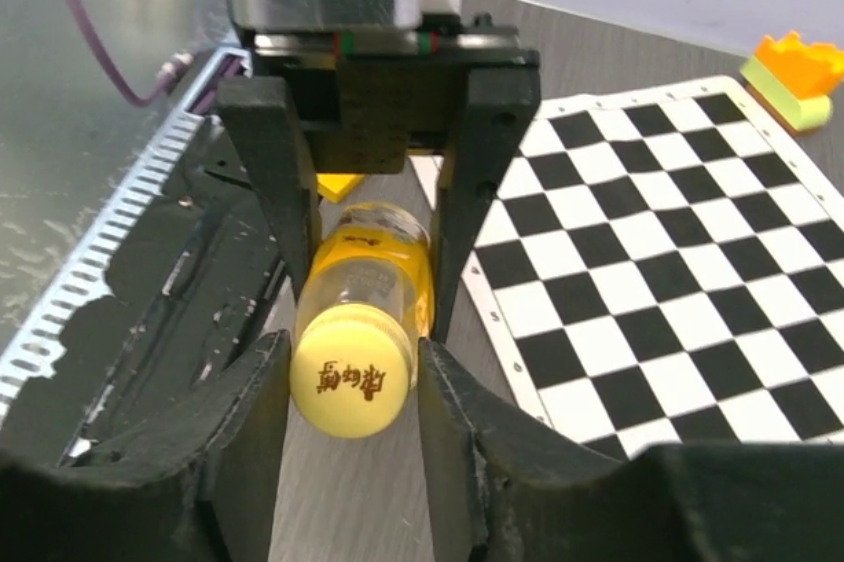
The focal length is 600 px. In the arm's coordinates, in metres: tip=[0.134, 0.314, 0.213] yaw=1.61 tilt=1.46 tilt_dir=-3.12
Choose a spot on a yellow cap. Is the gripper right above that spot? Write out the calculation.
Yellow cap: pixel (353, 349)
Spot straight below the gripper: (351, 350)
Gap right in the image ~ 0.000 m
Gap up in the image ~ -0.002 m
Image right, in the arm's axes = (cos(yaw), sin(yaw)) = (cos(1.61), sin(1.61)) = (-0.039, 0.999)
Image up, in the arm's axes = (-sin(yaw), cos(yaw)) = (-0.999, -0.039)
Move = gap right * image right + gap up * image up = 0.000 * (-0.039, 0.999) + (-0.002) * (-0.999, -0.039) = (0.002, 0.000) m
Target = tip + move = (0.134, 0.314) + (0.002, 0.000) = (0.136, 0.314) m
Length of the move = sqrt(0.002**2 + 0.000**2) = 0.002 m
Lined up (within 0.02 m)? 0.002 < 0.02, so yes
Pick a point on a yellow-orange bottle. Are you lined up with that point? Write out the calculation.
Yellow-orange bottle: pixel (366, 301)
Spot straight below the gripper: (351, 350)
Gap right in the image ~ 0.004 m
Gap up in the image ~ 0.014 m
Image right, in the arm's axes = (cos(yaw), sin(yaw)) = (cos(1.61), sin(1.61)) = (-0.039, 0.999)
Image up, in the arm's axes = (-sin(yaw), cos(yaw)) = (-0.999, -0.039)
Move = gap right * image right + gap up * image up = 0.004 * (-0.039, 0.999) + 0.014 * (-0.999, -0.039) = (-0.014, 0.003) m
Target = tip + move = (0.134, 0.314) + (-0.014, 0.003) = (0.120, 0.317) m
Length of the move = sqrt((-0.014)**2 + 0.003**2) = 0.014 m
Lined up (within 0.02 m)? 0.014 < 0.02, so yes
